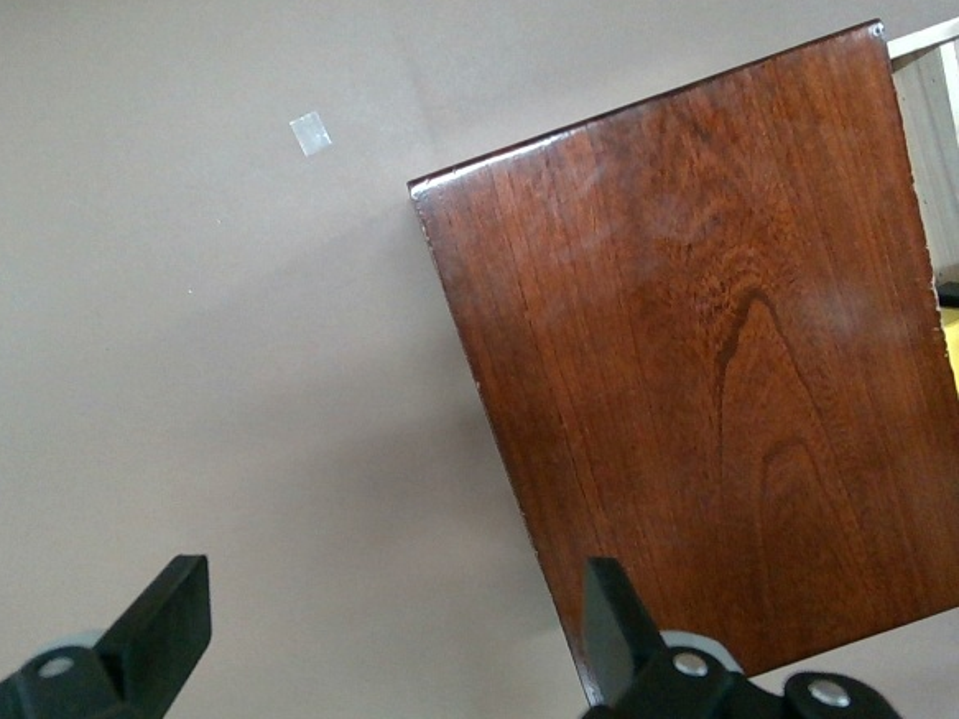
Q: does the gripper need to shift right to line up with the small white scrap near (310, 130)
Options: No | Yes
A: No
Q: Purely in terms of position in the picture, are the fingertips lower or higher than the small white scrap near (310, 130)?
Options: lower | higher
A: lower
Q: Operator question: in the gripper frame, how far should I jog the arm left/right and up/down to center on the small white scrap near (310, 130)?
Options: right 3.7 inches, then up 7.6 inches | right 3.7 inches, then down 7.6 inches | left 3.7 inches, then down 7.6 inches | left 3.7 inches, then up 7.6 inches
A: left 3.7 inches, then up 7.6 inches
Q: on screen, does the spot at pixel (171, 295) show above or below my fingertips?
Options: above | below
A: above
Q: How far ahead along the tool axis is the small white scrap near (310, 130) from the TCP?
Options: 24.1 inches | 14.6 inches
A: 14.6 inches
